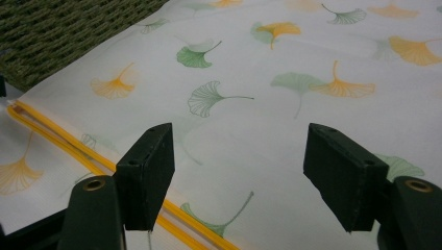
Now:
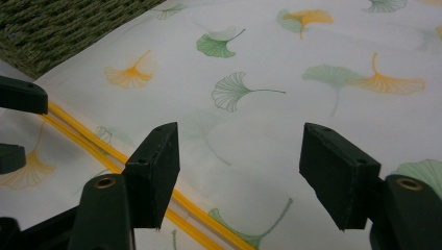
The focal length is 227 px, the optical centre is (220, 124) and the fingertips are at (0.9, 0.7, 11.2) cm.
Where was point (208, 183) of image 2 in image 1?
[181, 181]
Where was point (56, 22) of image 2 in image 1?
[44, 39]
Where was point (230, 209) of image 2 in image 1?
[201, 203]
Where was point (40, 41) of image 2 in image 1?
[29, 56]
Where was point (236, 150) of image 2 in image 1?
[207, 151]
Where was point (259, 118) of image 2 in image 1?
[229, 122]
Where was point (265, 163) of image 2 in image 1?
[233, 162]
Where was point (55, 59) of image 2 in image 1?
[44, 73]
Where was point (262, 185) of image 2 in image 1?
[229, 182]
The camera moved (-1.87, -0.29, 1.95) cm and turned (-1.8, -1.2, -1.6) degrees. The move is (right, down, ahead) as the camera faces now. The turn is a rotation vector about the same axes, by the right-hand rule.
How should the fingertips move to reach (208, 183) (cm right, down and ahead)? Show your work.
Same point in image 1: (181, 181)
Lens distortion: small
With the camera's turn undone = (181, 181) rotated by (1.8, 1.2, 1.6) degrees = (185, 172)
Disparity in x = 185 − 208 = -23 px
Pixels from centre = 185 − 220 = -35 px
Depth = (focal length × move right − pixels from centre × move ahead) ÷ disparity = (227 × (-1.87) − (-35) × 1.95) ÷ (-23) = (-424.49 − (-68.25)) ÷ (-23) = -356.24 ÷ (-23) = 15.5 cm
Right of the camera = (x − centre x) × depth ÷ focal length = (208 − 220) × 15.5 ÷ 227 = -0.8 cm
Down from the camera = (y − centre y) × depth ÷ focal length = (183 − 124) × 15.5 ÷ 227 = 4.0 cm
From the fingertips = (right, down, depth) − fingertips = (-0.8, 4.0, 15.5) − (0.9, 0.7, 11.2) = (-1.7, 3.3, 4.3) cm
Would the fingertips close on that exact spot? no
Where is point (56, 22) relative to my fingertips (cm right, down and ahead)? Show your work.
Same point in image 1: (44, 39)
Lens distortion: small
With the camera's turn undone = (44, 39) rotated by (1.8, 1.2, 1.6) degrees = (52, 27)
Disparity in y = 27 − 22 = 5 px, too small to triangulate
Estimated depth ≈ 23.3 cm
Right of the camera = (x − centre x) × depth ÷ focal length = (56 − 220) × 23.3 ÷ 227 = -16.8 cm
Down from the camera = (y − centre y) × depth ÷ focal length = (22 − 124) × 23.3 ÷ 227 = -10.5 cm
From the fingertips = (right, down, depth) − fingertips = (-16.8, -10.5, 23.3) − (0.9, 0.7, 11.2) = (-17.7, -11.2, 12.1) cm
Would the fingertips close on that exact spot? no
